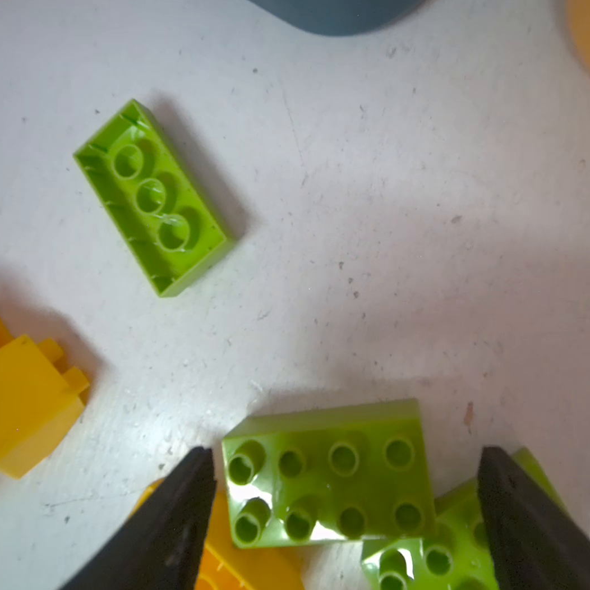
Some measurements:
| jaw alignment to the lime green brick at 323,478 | left: 4 millimetres and down: 20 millimetres |
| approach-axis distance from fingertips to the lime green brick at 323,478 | 11 millimetres |
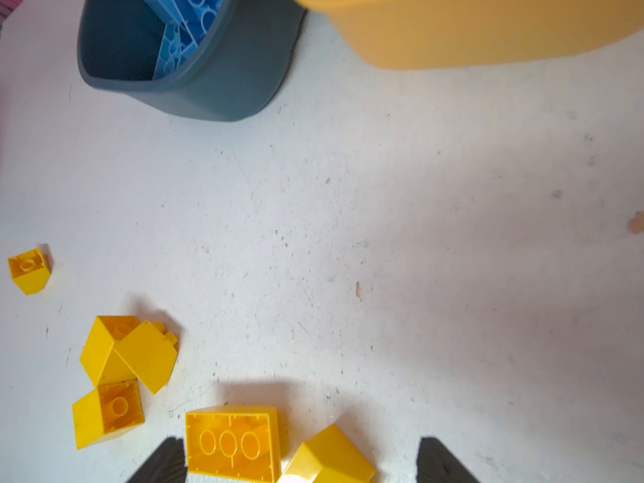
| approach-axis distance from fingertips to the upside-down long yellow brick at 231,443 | 62 millimetres |
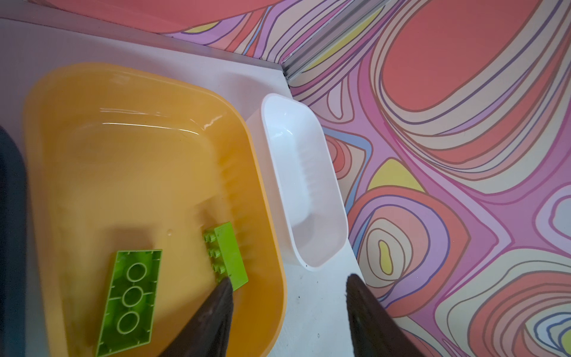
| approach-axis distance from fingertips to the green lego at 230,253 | 94 millimetres |
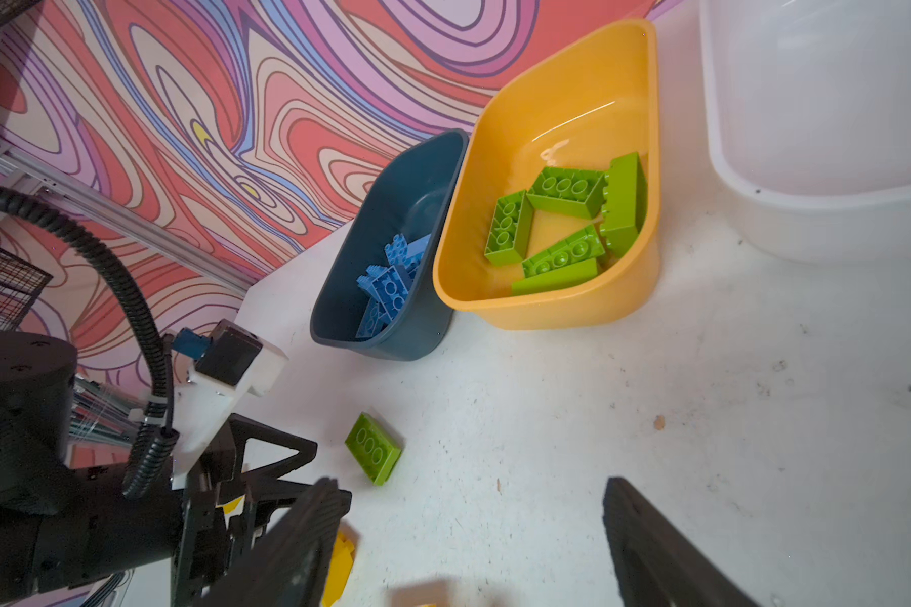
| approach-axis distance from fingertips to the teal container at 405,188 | 411 millimetres |
